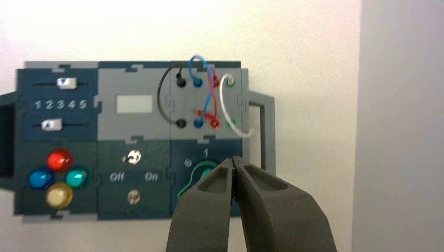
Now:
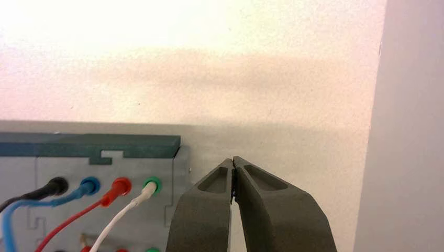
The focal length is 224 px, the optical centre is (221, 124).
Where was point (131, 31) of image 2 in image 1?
[201, 13]
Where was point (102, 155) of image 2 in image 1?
[204, 66]
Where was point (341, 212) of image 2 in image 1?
[344, 128]
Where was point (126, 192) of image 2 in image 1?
[216, 86]
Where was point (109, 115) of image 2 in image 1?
hidden
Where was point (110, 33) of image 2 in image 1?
[189, 15]
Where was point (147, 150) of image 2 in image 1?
[227, 63]
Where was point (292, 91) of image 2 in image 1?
[304, 47]
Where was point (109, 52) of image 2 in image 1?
[189, 27]
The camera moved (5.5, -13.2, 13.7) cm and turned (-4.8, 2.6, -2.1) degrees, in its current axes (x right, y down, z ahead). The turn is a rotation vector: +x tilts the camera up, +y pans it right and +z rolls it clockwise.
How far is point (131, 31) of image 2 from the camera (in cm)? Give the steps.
Same point in image 1: (201, 13)
Lens distortion: small
Without the rotation = (201, 13) rotated by (4.8, -2.6, 2.1) degrees = (194, -13)
Disparity in x = 194 - 131 = 63 px
Pixels from centre = 194 - 221 = -27 px
Depth = (focal length * move right - pixels from centre * move ahead) / disparity = (224 * 5.5 - (-27) * 13.7) / 63 = (1232 - (-369.9)) / 63 = 1601.9 / 63 = 25.4 cm
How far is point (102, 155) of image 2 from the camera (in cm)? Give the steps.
Same point in image 1: (204, 66)
Lens distortion: small
Without the rotation = (204, 66) rotated by (4.8, -2.6, 2.1) degrees = (196, 44)
Disparity in y = 44 - 155 = -111 px
Pixels from centre = 44 - 124 = -80 px
Depth = (focal length * move down - pixels from centre * move ahead) / disparity = (224 * (-13.2) - (-80) * 13.7) / (-111) = (-2956.8 - (-1096)) / (-111) = -1860.8 / (-111) = 16.8 cm
